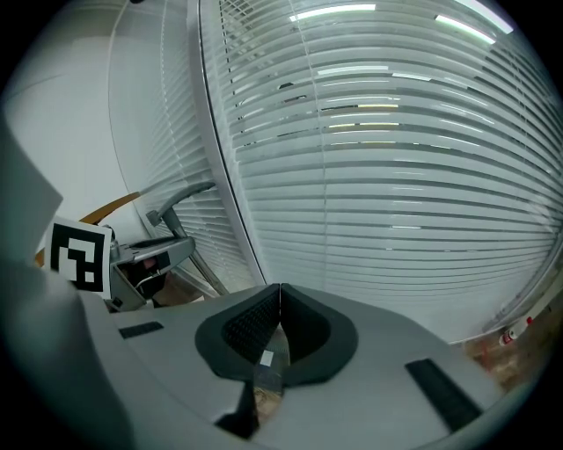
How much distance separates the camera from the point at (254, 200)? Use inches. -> Somewhere near 9.6 in.
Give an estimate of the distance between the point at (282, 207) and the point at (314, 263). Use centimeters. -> 12.9 cm or so.
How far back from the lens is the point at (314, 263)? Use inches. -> It's 10.2 in away.
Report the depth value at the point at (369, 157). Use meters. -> The camera is 0.141 m from the point at (369, 157).
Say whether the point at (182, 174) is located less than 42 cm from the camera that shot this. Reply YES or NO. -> YES
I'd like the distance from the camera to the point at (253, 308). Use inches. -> About 2.8 in from the camera.
